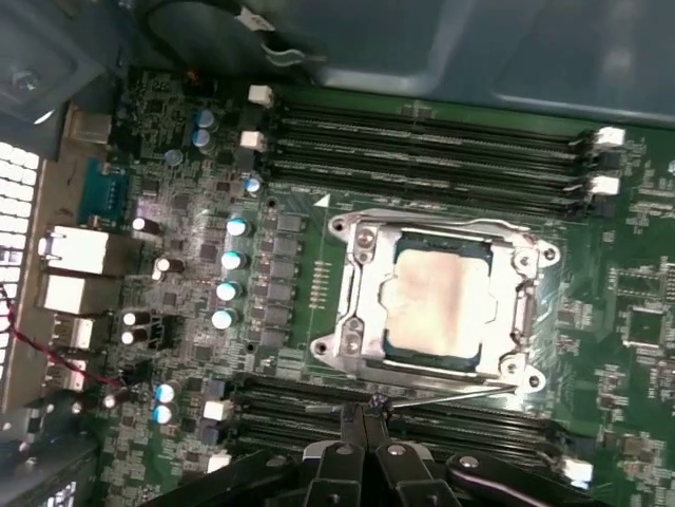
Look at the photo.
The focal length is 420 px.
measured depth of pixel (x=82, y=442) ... 7.4 inches
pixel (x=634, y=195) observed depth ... 7.3 inches
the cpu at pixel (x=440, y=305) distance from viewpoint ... 7.1 inches
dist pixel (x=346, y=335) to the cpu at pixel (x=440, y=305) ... 1.7 inches
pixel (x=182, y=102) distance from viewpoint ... 7.9 inches
